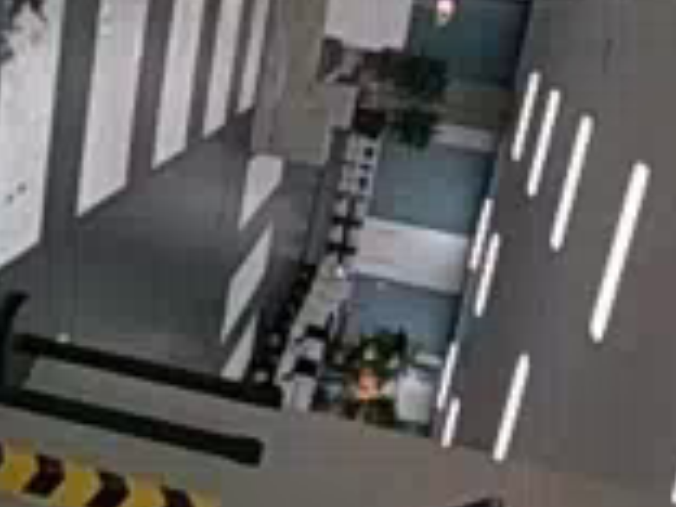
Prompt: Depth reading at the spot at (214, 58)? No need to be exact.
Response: Approximately 16 feet

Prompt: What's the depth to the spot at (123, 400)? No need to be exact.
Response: Approximately 11 feet

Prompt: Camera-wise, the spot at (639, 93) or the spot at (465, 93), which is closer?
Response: The spot at (639, 93)

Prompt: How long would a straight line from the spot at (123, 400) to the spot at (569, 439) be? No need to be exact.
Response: Approximately 15 feet

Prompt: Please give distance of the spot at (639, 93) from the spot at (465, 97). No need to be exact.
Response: Approximately 27 feet

